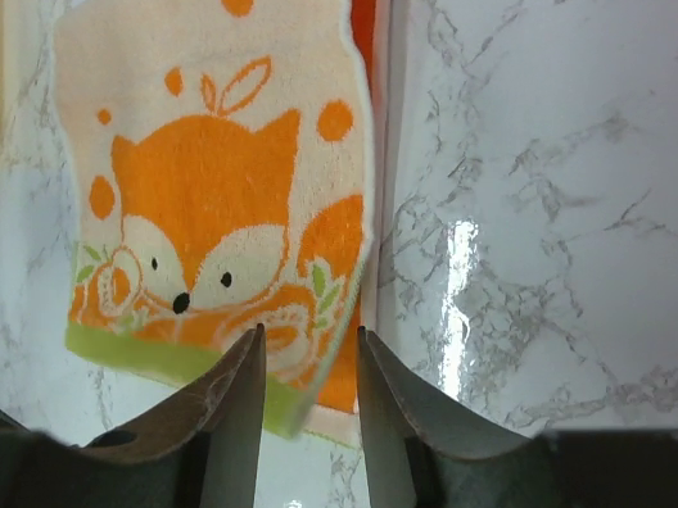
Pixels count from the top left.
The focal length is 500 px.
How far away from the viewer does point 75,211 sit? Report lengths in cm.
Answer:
36.2
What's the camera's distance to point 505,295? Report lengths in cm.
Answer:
18.5
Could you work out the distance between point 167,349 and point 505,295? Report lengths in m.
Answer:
0.193
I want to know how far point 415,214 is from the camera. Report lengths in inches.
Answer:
8.1
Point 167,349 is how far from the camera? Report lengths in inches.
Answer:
11.2
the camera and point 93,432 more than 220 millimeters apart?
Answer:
yes
